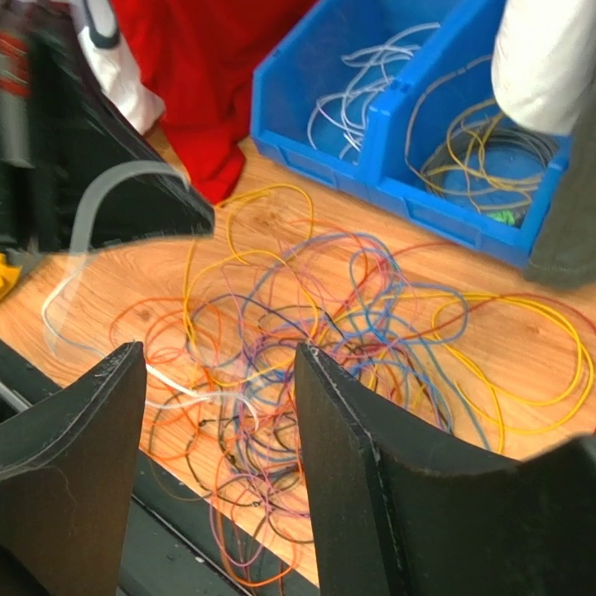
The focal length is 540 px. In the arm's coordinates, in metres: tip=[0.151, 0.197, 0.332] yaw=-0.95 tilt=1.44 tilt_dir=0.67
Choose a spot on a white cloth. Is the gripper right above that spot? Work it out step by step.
White cloth: pixel (551, 31)
Spot straight below the gripper: (380, 524)
Offset right in the picture ≈ 0.155 m
Offset up in the picture ≈ 0.212 m
Picture right, in the arm's axes = (cos(yaw), sin(yaw)) = (cos(-0.95), sin(-0.95)) = (0.582, -0.813)
Picture up, in the arm's axes = (-sin(yaw), cos(yaw)) = (0.813, 0.582)
Move = offset right * picture right + offset up * picture up = 0.155 * (0.582, -0.813) + 0.212 * (0.813, 0.582) = (0.263, -0.003) m
Goal = tip + move = (0.151, 0.197) + (0.263, -0.003) = (0.414, 0.194) m
Length of the move = sqrt(0.263^2 + (-0.003)^2) = 0.263 m
Lined up (within 0.02 m)? 0.263 >= 0.02, so no
